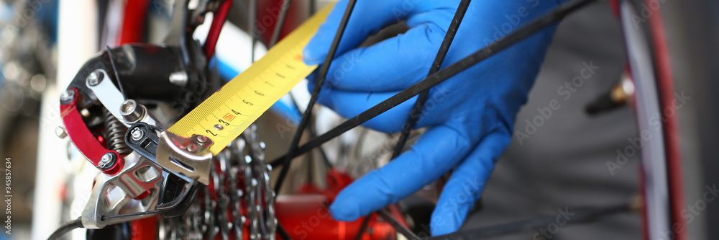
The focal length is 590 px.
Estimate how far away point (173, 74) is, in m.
0.351
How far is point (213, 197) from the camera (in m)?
0.345
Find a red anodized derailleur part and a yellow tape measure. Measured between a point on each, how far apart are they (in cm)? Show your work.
Red anodized derailleur part: at (86, 136), depth ~ 31.5 cm
Yellow tape measure: at (251, 89), depth ~ 34.0 cm
Offset across the image ~ 8.8 cm
Depth offset = 34.0 - 31.5 = 2.5 cm
Straight-line distance = sqrt(offset across the image**2 + depth offset**2) = sqrt(8.8**2 + 2.5**2) = 9.1 cm
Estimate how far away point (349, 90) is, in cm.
38.7
